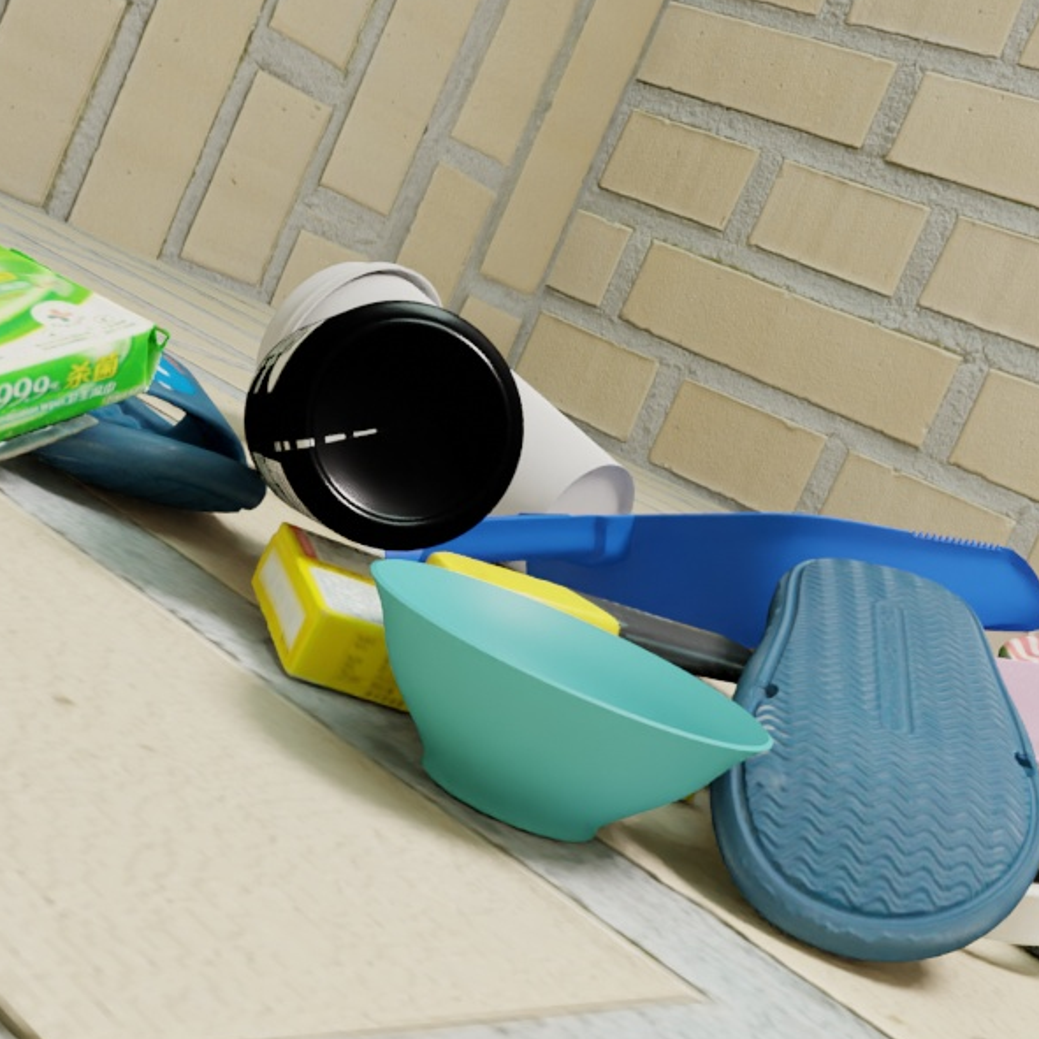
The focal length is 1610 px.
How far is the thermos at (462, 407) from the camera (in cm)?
93.4
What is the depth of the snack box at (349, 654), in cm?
54.0
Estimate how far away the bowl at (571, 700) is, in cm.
45.2
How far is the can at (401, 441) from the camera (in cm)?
57.2
